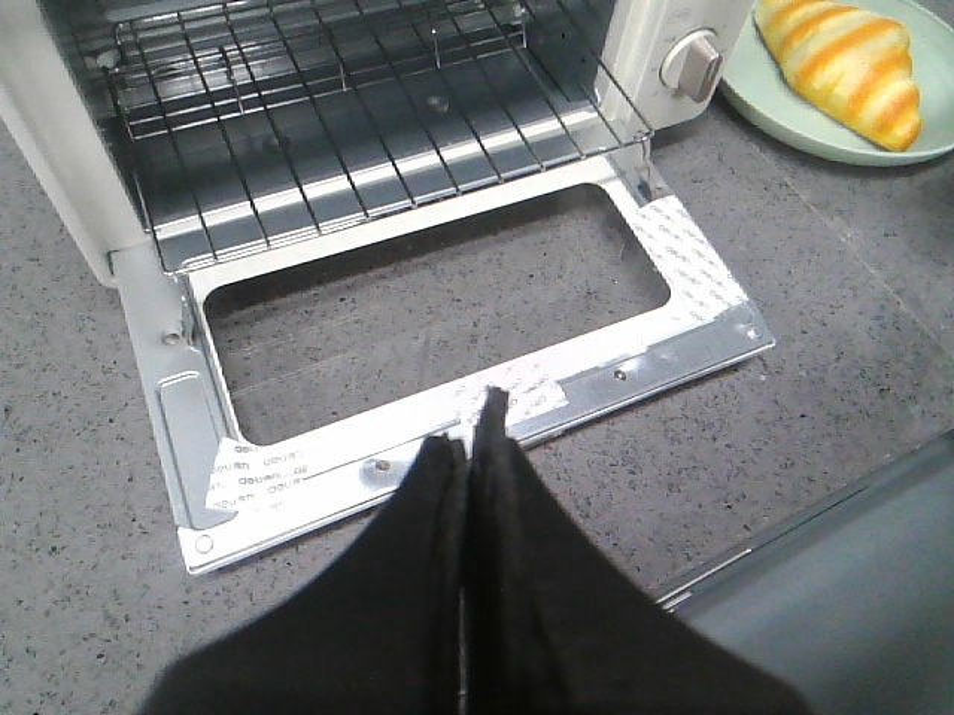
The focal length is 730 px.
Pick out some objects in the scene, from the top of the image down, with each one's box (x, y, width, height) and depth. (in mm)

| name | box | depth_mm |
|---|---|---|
| light green plate | [721, 0, 233, 165] | 517 |
| white toaster oven | [0, 0, 772, 572] | 371 |
| yellow bread | [754, 0, 169, 150] | 478 |

